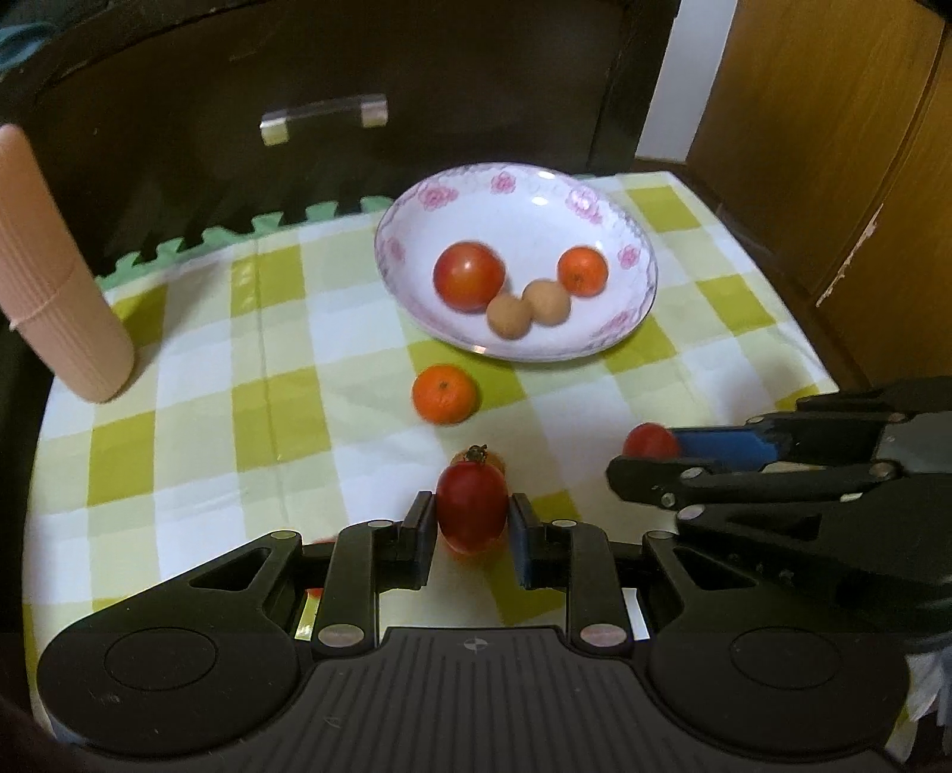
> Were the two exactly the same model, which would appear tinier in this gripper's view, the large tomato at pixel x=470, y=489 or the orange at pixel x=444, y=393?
the orange
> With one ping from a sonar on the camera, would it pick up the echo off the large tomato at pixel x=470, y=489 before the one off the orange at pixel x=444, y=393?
yes
